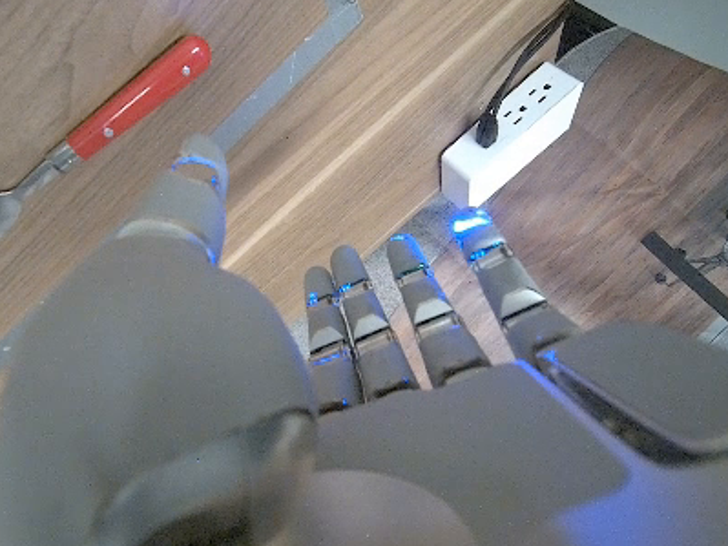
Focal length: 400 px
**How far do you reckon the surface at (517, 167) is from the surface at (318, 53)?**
Somewhere around 29.8 cm.

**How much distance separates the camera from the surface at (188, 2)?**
The camera is 19.6 cm from the surface at (188, 2).

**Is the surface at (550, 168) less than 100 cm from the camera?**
Yes

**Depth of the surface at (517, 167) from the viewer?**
Looks like 49.3 cm.

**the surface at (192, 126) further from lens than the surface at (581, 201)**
No

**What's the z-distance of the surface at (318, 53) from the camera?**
26.9 cm, roughly.

